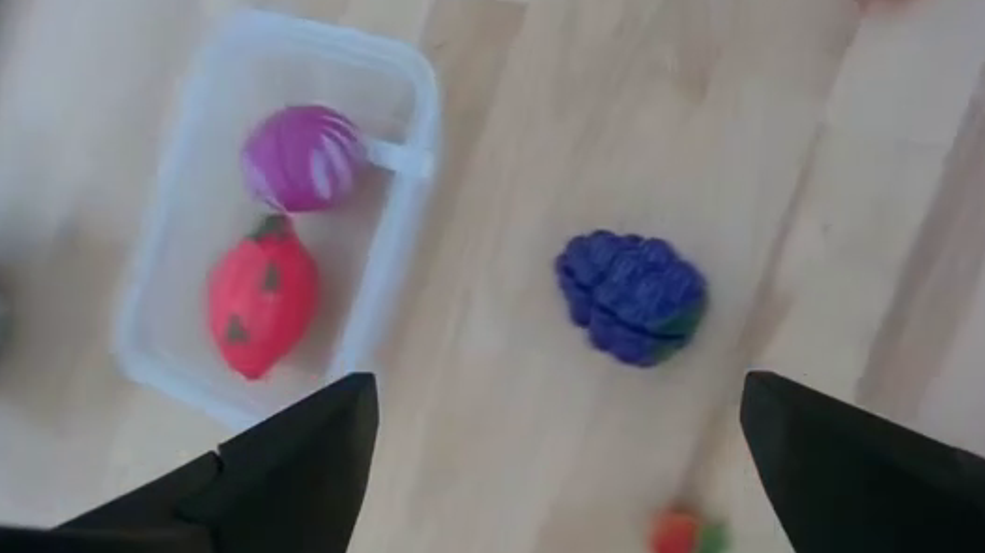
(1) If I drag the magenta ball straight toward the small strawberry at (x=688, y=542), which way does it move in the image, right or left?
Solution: right
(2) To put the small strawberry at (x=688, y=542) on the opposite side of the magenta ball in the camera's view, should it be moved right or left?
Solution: left
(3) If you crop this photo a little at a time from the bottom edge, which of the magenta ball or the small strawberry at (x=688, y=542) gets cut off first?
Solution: the small strawberry
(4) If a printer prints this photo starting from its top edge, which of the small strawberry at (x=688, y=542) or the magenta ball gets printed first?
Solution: the magenta ball
